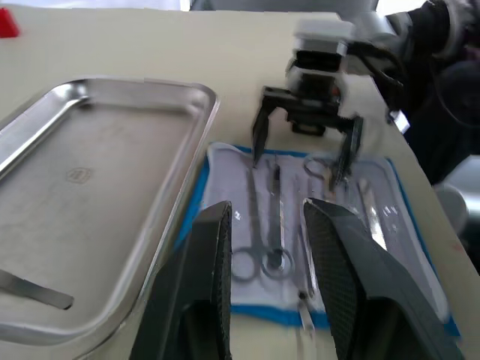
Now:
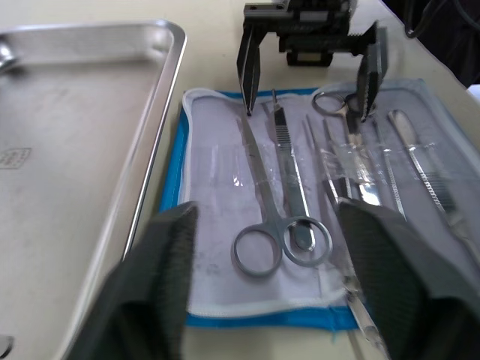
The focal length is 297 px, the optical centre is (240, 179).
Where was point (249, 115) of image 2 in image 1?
[255, 168]
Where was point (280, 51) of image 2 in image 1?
[287, 120]
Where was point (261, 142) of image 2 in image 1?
[259, 190]
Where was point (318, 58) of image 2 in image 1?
[314, 130]
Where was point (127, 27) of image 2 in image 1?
[175, 88]
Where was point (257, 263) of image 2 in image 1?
[242, 272]
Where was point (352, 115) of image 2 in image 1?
[332, 178]
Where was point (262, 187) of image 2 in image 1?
[254, 223]
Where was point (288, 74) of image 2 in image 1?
[290, 139]
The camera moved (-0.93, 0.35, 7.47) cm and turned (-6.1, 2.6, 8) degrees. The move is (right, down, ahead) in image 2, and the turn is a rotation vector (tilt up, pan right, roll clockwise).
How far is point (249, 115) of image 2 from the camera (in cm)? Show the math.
Match in image 1: (255, 168)
Lens distortion: small
With the camera's turn undone = (255, 168) rotated by (6.1, -2.6, -8) degrees = (238, 135)
Shift in y = 135 − 115 = 20 px
Pixels from centre = 135 − 179 = -44 px
Depth = (focal length × move down − pixels from centre × move ahead) / shift = (297 × 0.35 − (-44) × 7.47) / 20 = (103.95 − (-328.68)) / 20 = 432.63 / 20 = 21.6 cm
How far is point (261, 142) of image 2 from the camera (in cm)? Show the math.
Match in image 1: (259, 190)
Lens distortion: small
With the camera's turn undone = (259, 190) rotated by (6.1, -2.6, -8) degrees = (245, 157)
Shift in x = 245 − 261 = -16 px
Pixels from centre = 245 − 240 = 5 px
Depth = (focal length × move right − pixels from centre × move ahead) / shift = (297 × (-0.93) − 5 × 7.47) / (-16) = (-276.21 − 37.35) / (-16) = -313.56 / (-16) = 19.6 cm
